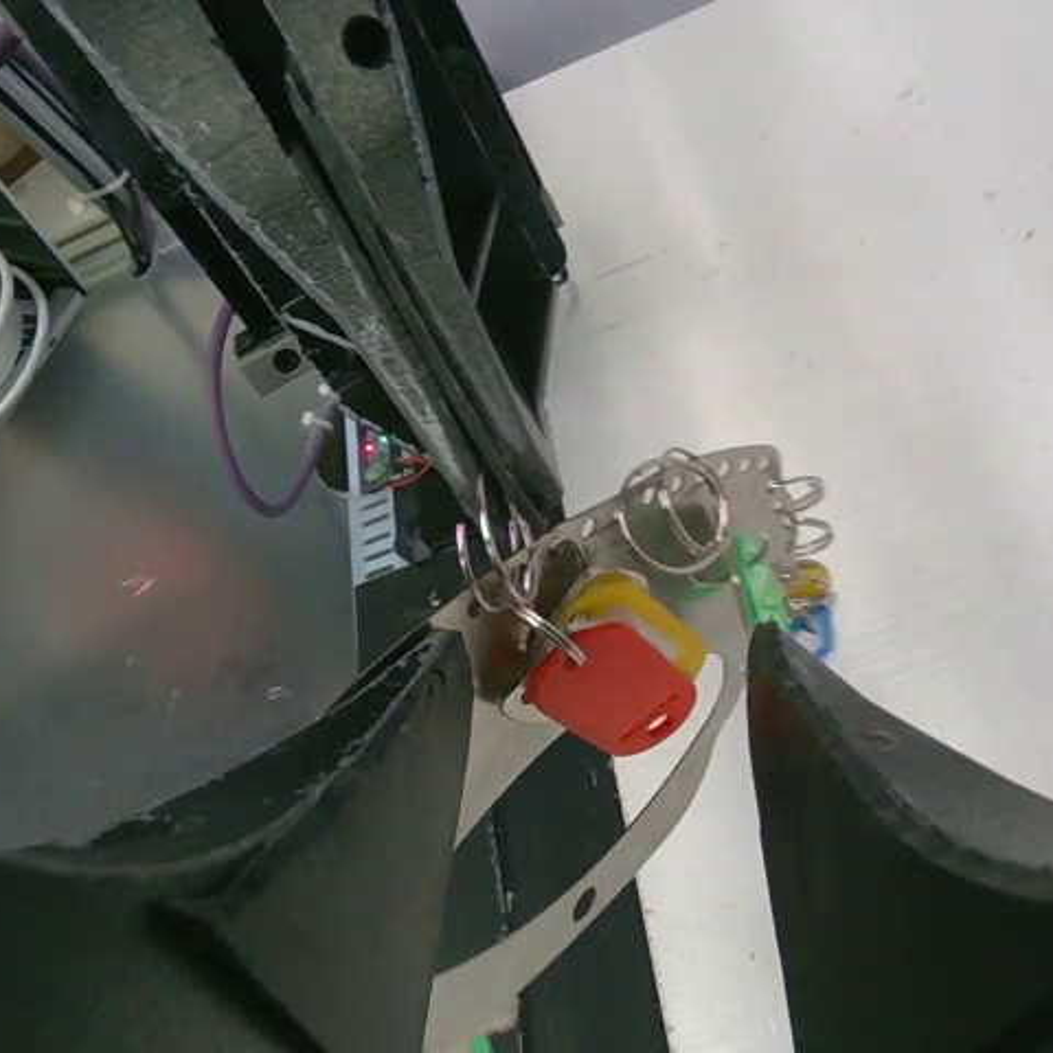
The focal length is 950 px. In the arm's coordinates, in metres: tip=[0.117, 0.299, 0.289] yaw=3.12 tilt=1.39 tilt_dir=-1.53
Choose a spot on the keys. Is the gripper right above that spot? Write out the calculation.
Keys: at (617, 687)
Going straight down, the gripper lands at: (607, 647)
Error right in the image: about 0.000 m
Error up in the image: about -0.005 m
Image right, in the arm's axes = (cos(yaw), sin(yaw)) = (cos(3.12), sin(3.12)) = (-1.000, 0.022)
Image up, in the arm's axes = (-sin(yaw), cos(yaw)) = (-0.022, -1.000)
Move = error right * image right + error up * image up = 0.000 * (-1.000, 0.022) + (-0.005) * (-0.022, -1.000) = (0.000, 0.005) m
New position = tip + move = (0.117, 0.299) + (0.000, 0.005) = (0.117, 0.304) m
Length of the move = sqrt(0.000^2 + 0.005^2) = 0.005 m
Lined up (within 0.02 m)? 0.005 < 0.02, so yes
